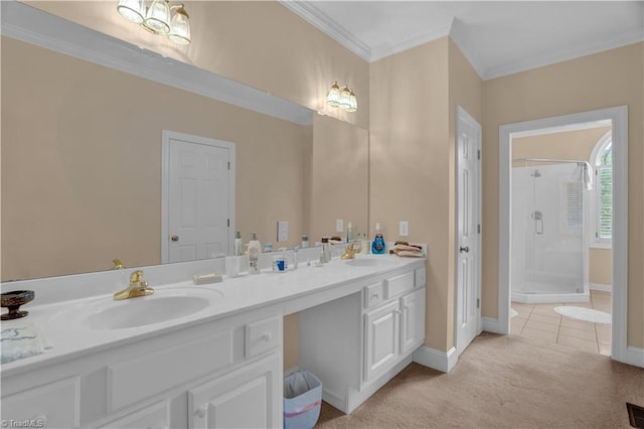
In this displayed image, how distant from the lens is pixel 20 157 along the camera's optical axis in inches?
44.1

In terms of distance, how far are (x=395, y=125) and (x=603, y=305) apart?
3.65 metres

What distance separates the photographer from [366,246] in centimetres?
273

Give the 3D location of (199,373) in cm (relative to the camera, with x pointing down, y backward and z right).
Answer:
(53, -104, -41)

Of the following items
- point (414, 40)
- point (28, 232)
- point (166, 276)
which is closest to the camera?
point (28, 232)

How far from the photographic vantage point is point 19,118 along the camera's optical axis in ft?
3.67

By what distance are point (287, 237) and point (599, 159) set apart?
4.97 meters

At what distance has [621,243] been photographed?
2.46 metres

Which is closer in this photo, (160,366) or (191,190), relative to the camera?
(160,366)

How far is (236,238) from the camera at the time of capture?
1.79 meters

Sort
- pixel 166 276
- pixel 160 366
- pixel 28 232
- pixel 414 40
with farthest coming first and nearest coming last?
pixel 414 40 > pixel 166 276 > pixel 28 232 > pixel 160 366

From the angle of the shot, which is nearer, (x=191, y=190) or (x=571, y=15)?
(x=191, y=190)

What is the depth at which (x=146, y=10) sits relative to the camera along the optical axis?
55.4 inches

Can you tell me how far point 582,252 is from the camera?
4238mm

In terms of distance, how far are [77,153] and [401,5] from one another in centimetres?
213

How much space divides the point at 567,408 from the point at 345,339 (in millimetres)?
1423

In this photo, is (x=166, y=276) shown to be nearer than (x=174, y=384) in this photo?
No

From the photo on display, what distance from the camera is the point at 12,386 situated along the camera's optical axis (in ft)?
2.35

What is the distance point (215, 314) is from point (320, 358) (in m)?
1.16

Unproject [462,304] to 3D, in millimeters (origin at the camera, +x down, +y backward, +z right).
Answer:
(765, -2656, 1192)

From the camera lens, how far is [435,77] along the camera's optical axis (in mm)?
2410

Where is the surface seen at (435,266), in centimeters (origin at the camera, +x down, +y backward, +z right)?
(40, -242, 88)

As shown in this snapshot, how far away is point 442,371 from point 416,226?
1107 millimetres
